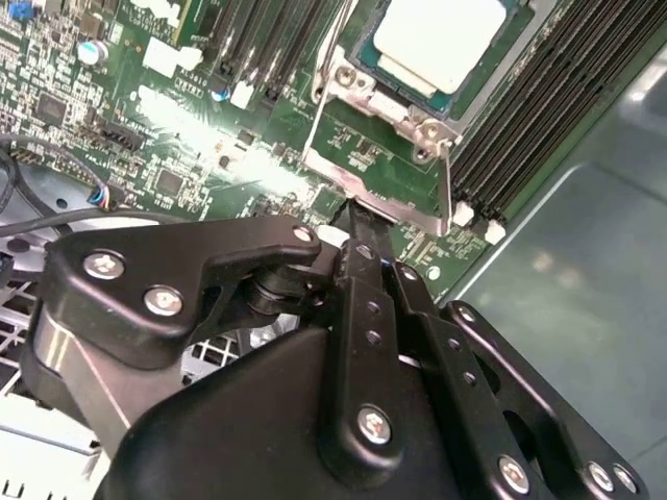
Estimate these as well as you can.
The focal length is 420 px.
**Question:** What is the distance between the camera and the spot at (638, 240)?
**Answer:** 6.0 in

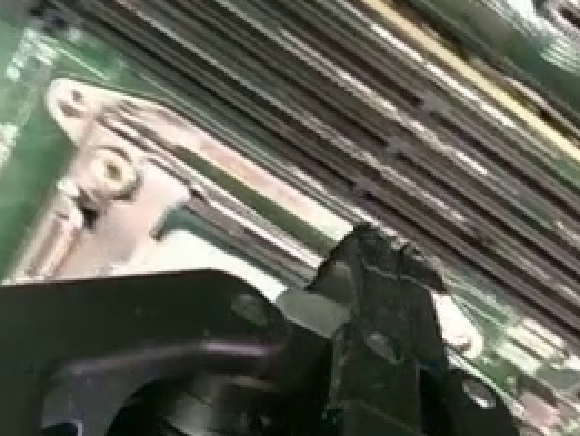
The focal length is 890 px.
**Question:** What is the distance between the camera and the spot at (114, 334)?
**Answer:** 3.6 in

